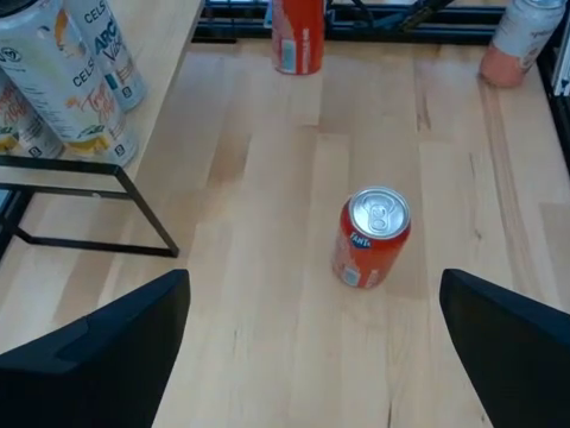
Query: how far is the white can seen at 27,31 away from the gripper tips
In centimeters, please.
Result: 24 cm in a straight line.
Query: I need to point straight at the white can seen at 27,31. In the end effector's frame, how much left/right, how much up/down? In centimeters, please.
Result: Shift 16 cm to the left and 8 cm up.
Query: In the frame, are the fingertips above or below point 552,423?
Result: In the frame, the fingertips are above point 552,423.
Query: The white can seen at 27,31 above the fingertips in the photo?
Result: Yes.
